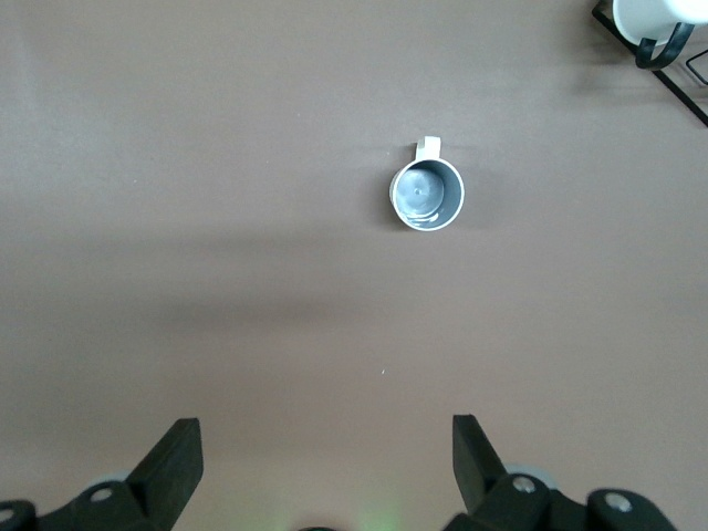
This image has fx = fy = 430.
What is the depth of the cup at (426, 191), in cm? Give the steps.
Real size ≈ 9.6 cm
Endpoints: (410, 162), (445, 225)
Size in pixels = √((445 − 410)² + (225 − 162)²) = 72 px
Distance = focal length × real size ÷ size in pixels = 430 × 9.6 ÷ 72 = 57.3 cm
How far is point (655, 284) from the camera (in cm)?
60.2
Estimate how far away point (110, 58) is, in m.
0.551
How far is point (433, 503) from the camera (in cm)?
68.0
